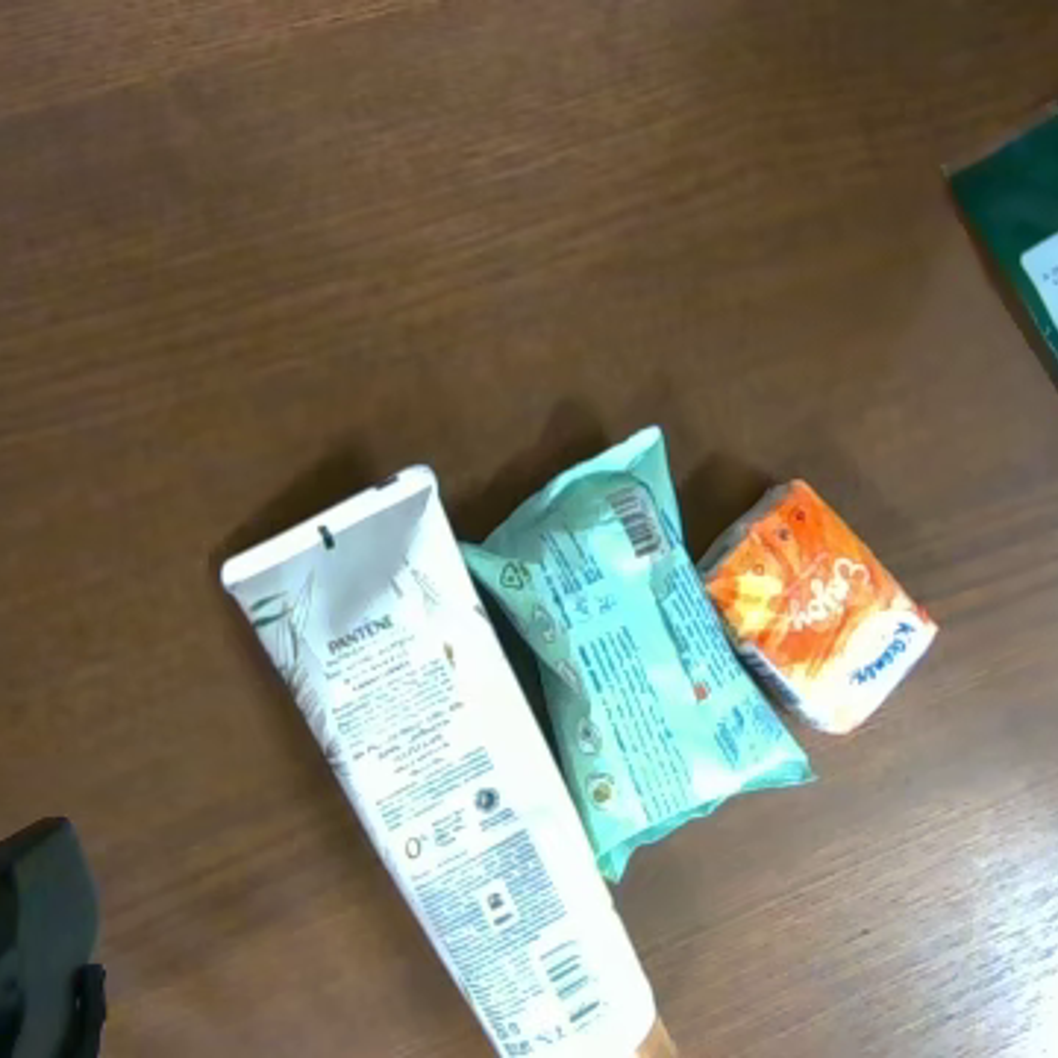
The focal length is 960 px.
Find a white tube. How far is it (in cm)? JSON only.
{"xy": [351, 589], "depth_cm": 28.9}
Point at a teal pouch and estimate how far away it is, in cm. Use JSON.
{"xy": [671, 733], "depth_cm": 28.0}
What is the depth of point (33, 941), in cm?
8.0
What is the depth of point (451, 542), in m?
0.290
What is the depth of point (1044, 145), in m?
0.367
